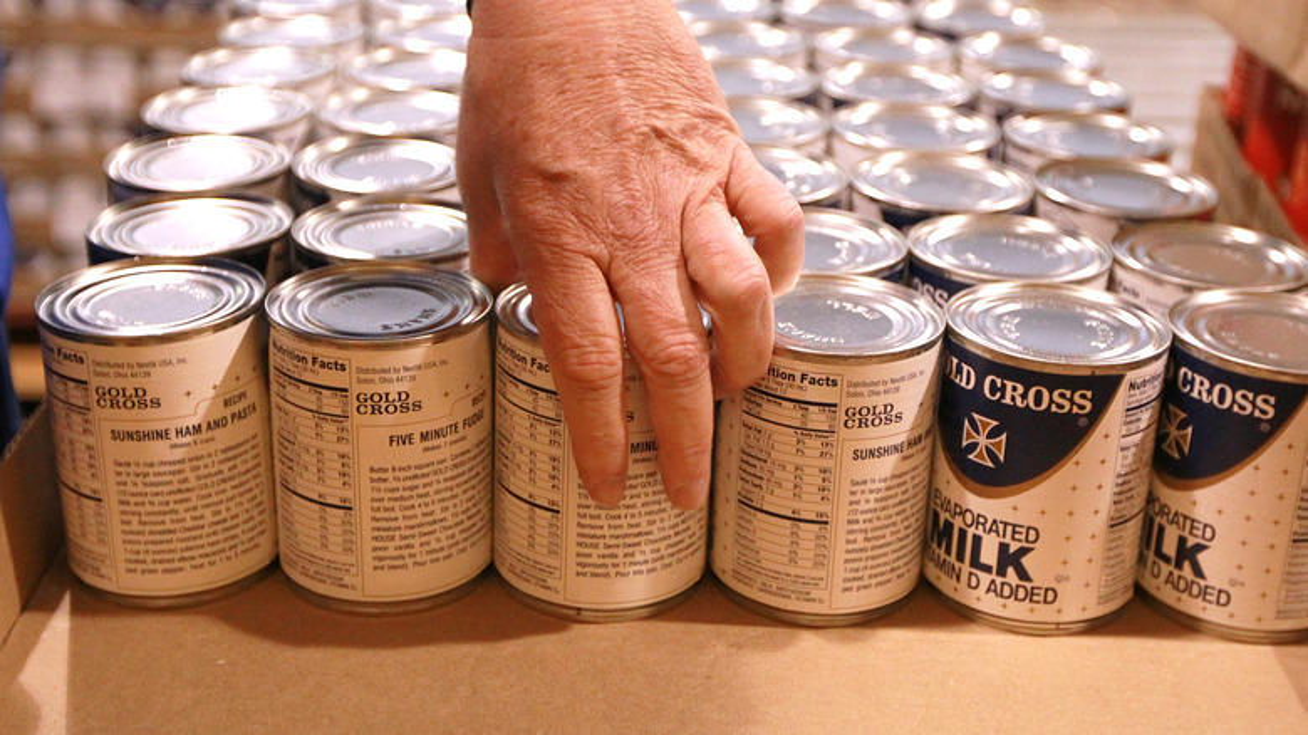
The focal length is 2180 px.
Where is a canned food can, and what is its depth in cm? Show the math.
Location: (1042, 455)
Endpoints: (1025, 630), (1062, 287)
Size in the image = √((1062 - 1025)² + (630 - 287)²) = 345 px
Actual size ≈ 11.3 cm
Depth = focal length · actual size / size in the image = 2180 · 11.3 / 345 = 71.4 cm
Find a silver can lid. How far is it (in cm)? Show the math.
Location: (148, 301)
Endpoints: (36, 309), (262, 291)
Size in the image = √((262 - 36)² + (309 - 291)²) = 227 px
Actual size ≈ 7.6 cm
Depth = focal length · actual size / size in the image = 2180 · 7.6 / 227 = 73.0 cm
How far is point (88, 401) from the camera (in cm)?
70.7
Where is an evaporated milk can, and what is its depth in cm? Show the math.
Location: (829, 457)
Endpoints: (792, 621), (869, 279)
Size in the image = √((869 - 792)² + (621 - 279)²) = 351 px
Actual size ≈ 11.6 cm
Depth = focal length · actual size / size in the image = 2180 · 11.6 / 351 = 72.0 cm
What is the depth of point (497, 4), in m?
0.725
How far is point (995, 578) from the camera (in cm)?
73.1
